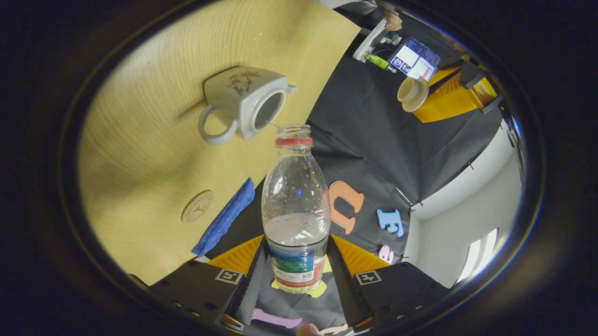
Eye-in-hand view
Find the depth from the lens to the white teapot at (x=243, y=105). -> It's roughly 94mm from the lens.
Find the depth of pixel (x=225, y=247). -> It's roughly 544mm from the lens.
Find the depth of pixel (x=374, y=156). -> It's roughly 1118mm from the lens.
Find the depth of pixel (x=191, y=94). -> It's roughly 93mm from the lens.
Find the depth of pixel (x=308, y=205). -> It's roughly 102mm from the lens.
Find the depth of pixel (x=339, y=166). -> It's roughly 1048mm from the lens.
